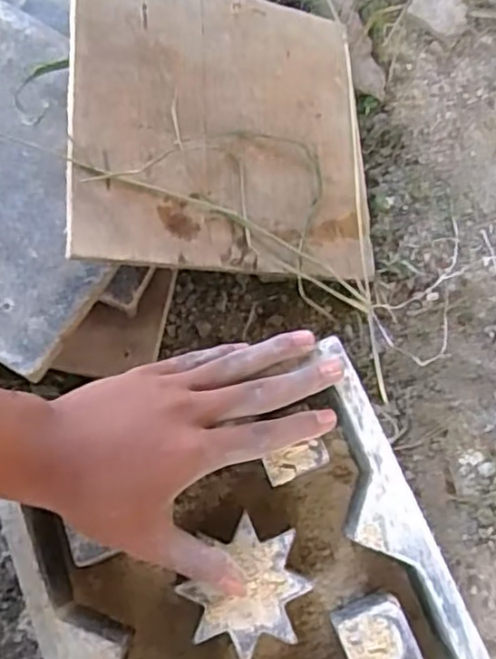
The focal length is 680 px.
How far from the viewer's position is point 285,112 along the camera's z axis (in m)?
0.55

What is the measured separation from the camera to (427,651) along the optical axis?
44.8 cm

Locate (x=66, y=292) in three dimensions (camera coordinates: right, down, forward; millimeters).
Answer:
(-134, -28, 507)

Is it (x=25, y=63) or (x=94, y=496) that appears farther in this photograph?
(x=25, y=63)

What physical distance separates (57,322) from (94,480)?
16.2 cm

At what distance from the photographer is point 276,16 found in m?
0.57

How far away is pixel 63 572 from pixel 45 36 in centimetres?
41.3

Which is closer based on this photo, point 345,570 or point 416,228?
point 345,570

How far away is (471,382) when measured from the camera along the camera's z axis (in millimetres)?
562

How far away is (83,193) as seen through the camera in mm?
464

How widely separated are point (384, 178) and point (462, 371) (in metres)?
0.18

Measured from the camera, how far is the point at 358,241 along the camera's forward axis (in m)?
0.57

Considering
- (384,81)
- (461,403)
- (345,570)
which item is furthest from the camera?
(384,81)

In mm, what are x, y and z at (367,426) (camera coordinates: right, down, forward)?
(73, 59, 419)

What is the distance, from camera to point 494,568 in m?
0.53

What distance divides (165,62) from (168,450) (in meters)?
0.30

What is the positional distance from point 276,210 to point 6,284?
21.3cm

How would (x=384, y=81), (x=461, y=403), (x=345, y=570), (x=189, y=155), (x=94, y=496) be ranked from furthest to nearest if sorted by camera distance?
1. (x=384, y=81)
2. (x=461, y=403)
3. (x=189, y=155)
4. (x=345, y=570)
5. (x=94, y=496)

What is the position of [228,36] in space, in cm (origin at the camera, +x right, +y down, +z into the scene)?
(-1.6, -24.0, 54.3)

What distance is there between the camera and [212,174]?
513 mm

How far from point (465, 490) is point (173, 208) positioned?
1.024 ft

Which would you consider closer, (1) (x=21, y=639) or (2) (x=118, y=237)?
(2) (x=118, y=237)

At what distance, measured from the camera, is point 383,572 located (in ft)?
1.47
